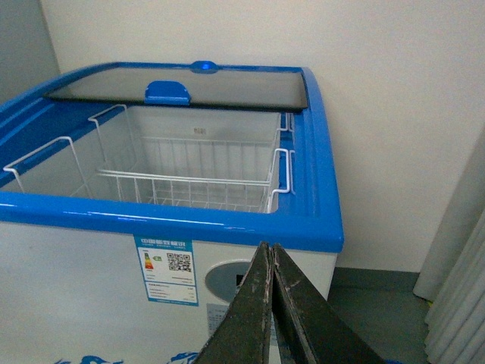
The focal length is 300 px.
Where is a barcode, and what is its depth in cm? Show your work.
Location: (179, 262)
Edge pixels: (168, 261), (190, 263)
Apparent size = √((190 - 168)² + (263 - 261)²) = 22 px
Physical size ≈ 2.6 cm
Depth = focal length · physical size / apparent size = 300 · 2.6 / 22 = 35.5 cm
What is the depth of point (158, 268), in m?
0.36
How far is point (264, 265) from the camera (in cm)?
8.6
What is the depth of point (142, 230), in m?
0.33
